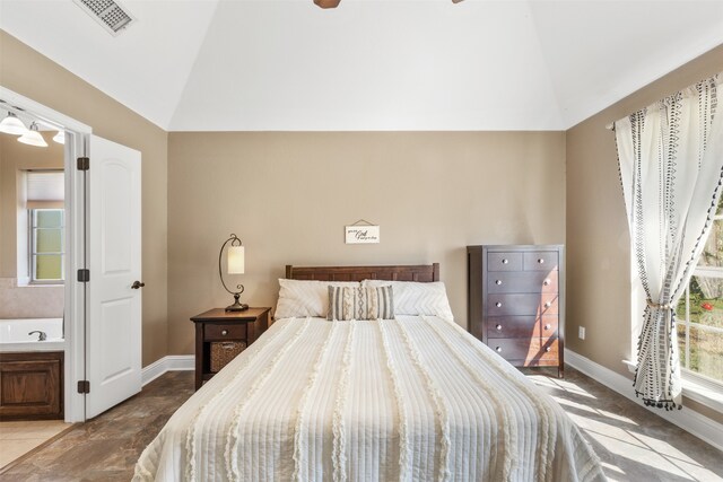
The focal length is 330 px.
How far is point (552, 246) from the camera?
125 inches

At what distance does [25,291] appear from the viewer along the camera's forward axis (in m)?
3.61

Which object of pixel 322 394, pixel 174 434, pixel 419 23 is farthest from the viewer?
pixel 419 23

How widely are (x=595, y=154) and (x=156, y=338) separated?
4678mm

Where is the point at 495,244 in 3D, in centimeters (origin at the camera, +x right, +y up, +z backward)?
(144, -4, -356)

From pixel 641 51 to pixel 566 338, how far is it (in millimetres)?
2703

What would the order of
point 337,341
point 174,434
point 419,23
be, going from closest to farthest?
point 174,434 < point 337,341 < point 419,23

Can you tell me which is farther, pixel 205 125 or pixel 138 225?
pixel 205 125

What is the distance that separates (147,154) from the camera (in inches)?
127

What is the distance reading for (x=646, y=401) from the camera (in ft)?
7.52

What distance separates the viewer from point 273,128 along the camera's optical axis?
11.5ft

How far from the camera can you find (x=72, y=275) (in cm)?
243

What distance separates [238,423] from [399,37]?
309 centimetres

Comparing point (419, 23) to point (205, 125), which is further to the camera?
point (205, 125)

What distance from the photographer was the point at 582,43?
2693 millimetres

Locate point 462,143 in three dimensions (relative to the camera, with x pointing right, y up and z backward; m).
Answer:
(1.09, 1.05, -3.59)

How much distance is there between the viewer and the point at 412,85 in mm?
3234

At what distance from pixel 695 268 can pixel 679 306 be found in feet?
1.17

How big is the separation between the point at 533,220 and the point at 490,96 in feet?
4.55

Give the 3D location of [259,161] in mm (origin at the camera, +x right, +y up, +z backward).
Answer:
(-1090, 843, -3539)

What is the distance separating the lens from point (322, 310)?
297 centimetres

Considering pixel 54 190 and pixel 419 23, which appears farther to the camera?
pixel 54 190

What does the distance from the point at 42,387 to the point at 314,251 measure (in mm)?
2366
